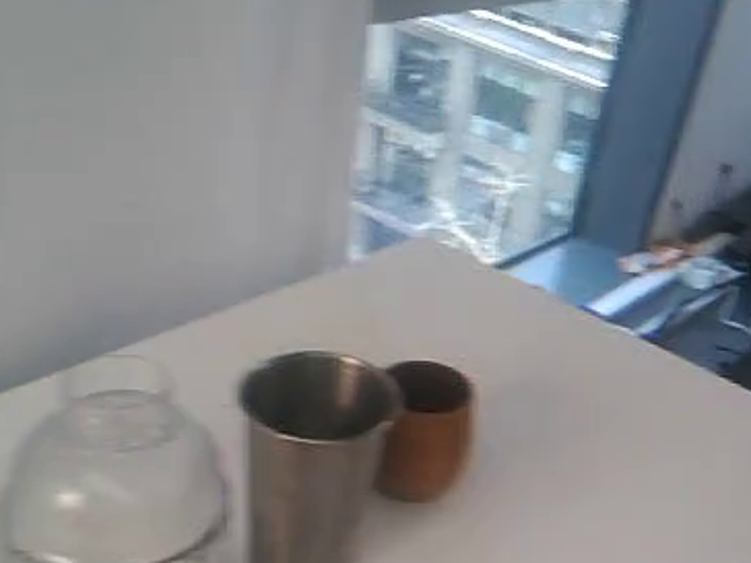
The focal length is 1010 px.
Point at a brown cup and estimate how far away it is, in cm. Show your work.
Pixel: (430, 438)
Edge pixels: (421, 503), (432, 363)
Span in pixels = sqrt((432 - 421)**2 + (503 - 363)**2) = 140 px
Physical span ~ 9.6 cm
Depth = focal length * physical span / span in pixels = 1010 * 9.6 / 140 = 69.3 cm
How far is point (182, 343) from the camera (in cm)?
83.5
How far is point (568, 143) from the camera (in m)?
2.953
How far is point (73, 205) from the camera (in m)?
0.751
